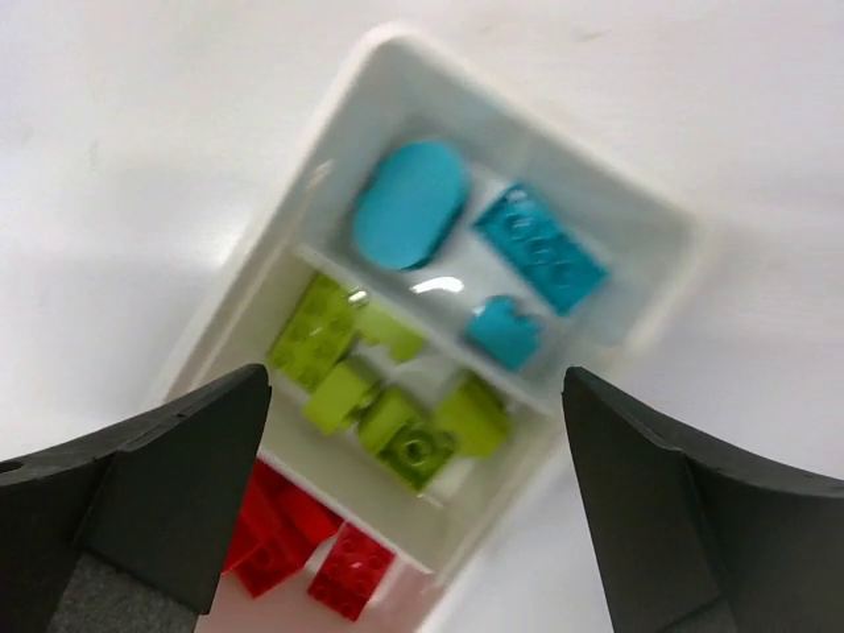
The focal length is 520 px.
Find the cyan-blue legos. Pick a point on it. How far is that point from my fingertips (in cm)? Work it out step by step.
Where the fingertips would meet: at (413, 379), depth ≈ 14.9 cm
Cyan-blue legos: at (541, 248), depth ≈ 24.6 cm
Forward = object depth − fingertip depth = 24.6 − 14.9 = 9.7 cm
Right of the fingertips ≈ 5.7 cm
Down from the fingertips ≈ -5.0 cm
Total distance = √(forward² + right² + down²) = √(9.7² + 5.7² + (-5.0)²) = 12.3 cm
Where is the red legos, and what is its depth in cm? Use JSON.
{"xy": [303, 541], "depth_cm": 25.9}
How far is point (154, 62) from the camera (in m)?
0.29
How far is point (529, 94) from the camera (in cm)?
26.5
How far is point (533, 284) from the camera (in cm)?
24.8
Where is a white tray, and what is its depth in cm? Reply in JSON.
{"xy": [383, 46], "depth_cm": 18.2}
